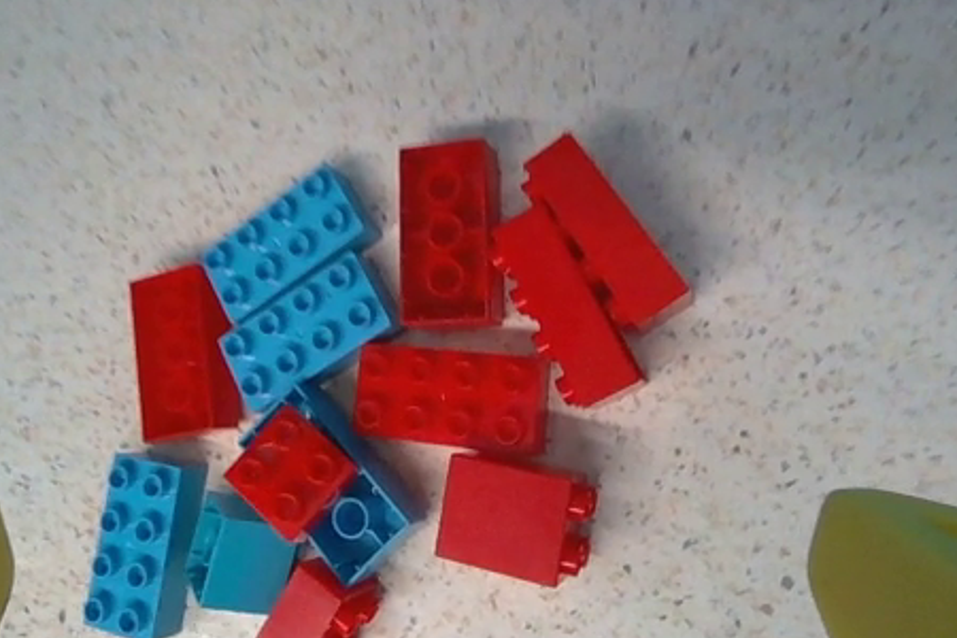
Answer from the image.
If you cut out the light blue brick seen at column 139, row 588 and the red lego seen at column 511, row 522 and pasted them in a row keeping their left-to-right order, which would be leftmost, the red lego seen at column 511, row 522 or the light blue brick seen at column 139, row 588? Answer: the light blue brick
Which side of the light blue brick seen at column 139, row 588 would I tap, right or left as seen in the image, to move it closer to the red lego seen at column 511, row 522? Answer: left
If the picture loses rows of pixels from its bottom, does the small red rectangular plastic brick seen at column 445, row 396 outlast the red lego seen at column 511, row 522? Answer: yes
